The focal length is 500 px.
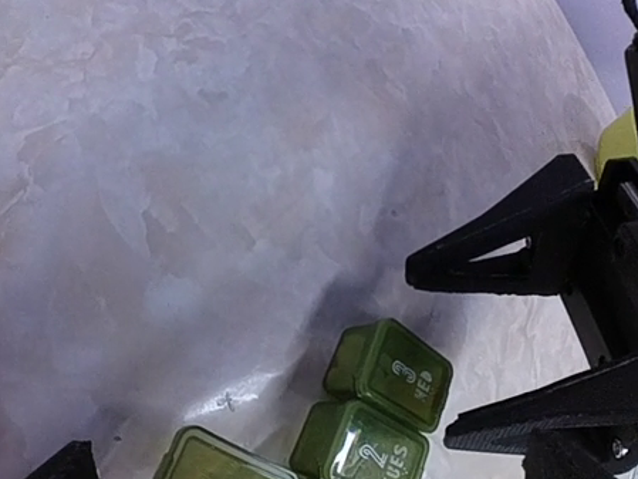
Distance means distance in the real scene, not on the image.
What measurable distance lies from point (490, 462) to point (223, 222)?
0.561 feet

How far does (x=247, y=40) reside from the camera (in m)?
0.19

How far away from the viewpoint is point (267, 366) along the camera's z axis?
16.1cm

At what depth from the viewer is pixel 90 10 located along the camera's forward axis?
14.9 centimetres

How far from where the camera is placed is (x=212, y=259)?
0.518 feet

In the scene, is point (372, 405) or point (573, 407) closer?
point (573, 407)

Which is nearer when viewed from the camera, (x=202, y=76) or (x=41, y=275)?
(x=41, y=275)

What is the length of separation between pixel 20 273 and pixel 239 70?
11.0cm

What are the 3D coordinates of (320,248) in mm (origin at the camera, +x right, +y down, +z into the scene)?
(1, 3, 186)

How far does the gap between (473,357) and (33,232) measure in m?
0.19

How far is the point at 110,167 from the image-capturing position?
14.3 cm

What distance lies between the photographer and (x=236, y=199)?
6.65 inches

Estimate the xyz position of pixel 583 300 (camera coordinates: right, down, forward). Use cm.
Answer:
(10.9, 2.6, 18.7)

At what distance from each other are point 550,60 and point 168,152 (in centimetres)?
38.1

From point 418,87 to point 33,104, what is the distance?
0.19 meters

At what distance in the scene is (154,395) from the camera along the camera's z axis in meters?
0.14

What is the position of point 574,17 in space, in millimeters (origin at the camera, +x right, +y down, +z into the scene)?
(331, -281, 544)

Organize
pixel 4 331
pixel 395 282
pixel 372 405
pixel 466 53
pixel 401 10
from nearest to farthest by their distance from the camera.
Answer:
pixel 4 331
pixel 372 405
pixel 395 282
pixel 401 10
pixel 466 53

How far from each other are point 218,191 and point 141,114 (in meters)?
0.04

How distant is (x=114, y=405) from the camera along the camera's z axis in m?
0.13

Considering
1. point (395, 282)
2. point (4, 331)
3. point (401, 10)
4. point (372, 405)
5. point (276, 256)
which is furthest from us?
point (401, 10)

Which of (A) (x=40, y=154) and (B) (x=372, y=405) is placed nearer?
(A) (x=40, y=154)

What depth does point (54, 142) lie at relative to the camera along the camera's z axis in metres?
0.13
